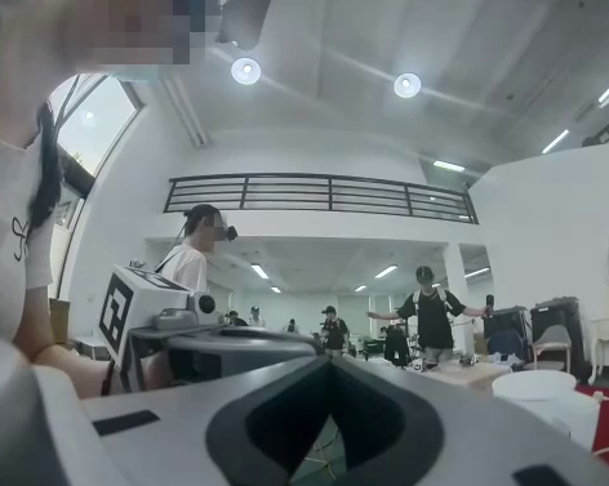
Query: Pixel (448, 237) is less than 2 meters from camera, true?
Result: No
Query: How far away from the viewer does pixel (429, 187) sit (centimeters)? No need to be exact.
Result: I'd say 349 centimeters.
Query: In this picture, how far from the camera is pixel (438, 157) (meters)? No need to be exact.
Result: It's roughly 3.99 meters from the lens.
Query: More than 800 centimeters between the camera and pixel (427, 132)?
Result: No
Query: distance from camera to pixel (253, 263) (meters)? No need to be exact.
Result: Maybe 4.47 meters.
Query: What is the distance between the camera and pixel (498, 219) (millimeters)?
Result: Pixel (498, 219) sits about 2441 millimeters away.
